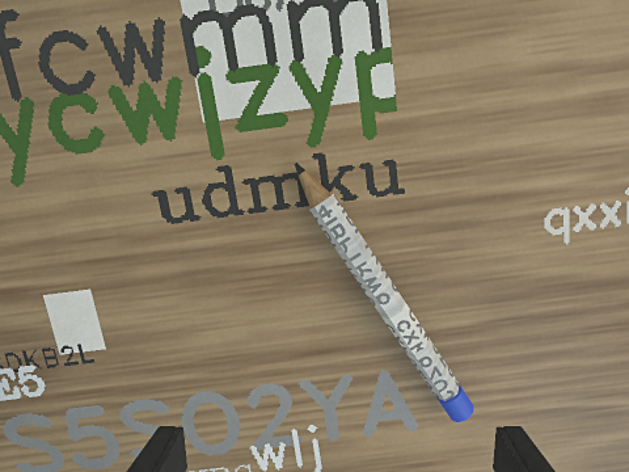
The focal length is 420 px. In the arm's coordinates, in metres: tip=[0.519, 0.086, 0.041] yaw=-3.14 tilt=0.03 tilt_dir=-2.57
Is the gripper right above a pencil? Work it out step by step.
Pencil: pixel (385, 296)
Going straight down, the gripper lands at: (332, 299)
Error right in the image ≈ 0.020 m
Error up in the image ≈ 0.005 m
Image right, in the arm's axes = (cos(yaw), sin(yaw)) = (cos(-3.14), sin(-3.14)) = (-1.000, -0.002)
Image up, in the arm's axes = (-sin(yaw), cos(yaw)) = (0.002, -1.000)
Move = error right × image right + error up × image up = 0.020 × (-1.000, -0.002) + 0.005 × (0.002, -1.000) = (-0.020, -0.005) m
Target = tip + move = (0.519, 0.086) + (-0.020, -0.005) = (0.499, 0.081) m
Length of the move = √((-0.020)² + (-0.005)²) = 0.021 m
Lined up (within 0.02 m)? 0.021 ≥ 0.02, so no
